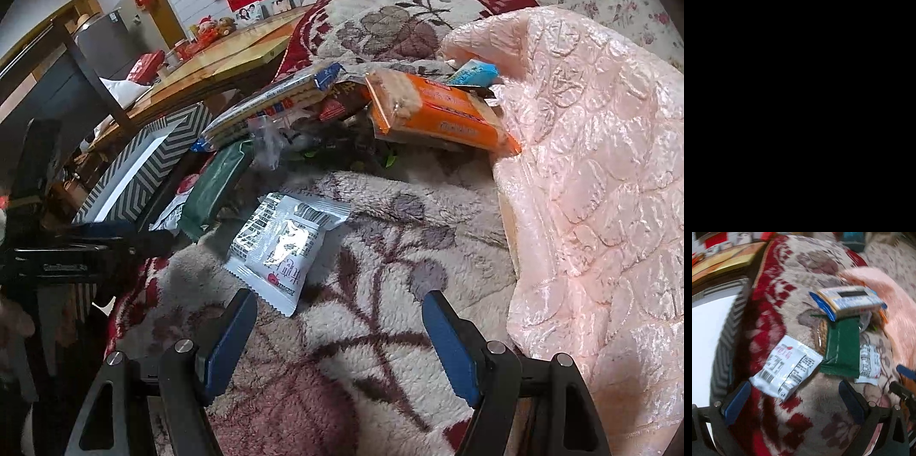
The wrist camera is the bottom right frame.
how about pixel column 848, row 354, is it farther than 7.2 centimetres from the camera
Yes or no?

yes

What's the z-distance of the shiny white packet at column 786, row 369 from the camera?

approx. 11.8 centimetres

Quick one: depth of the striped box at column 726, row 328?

approx. 10.5 centimetres

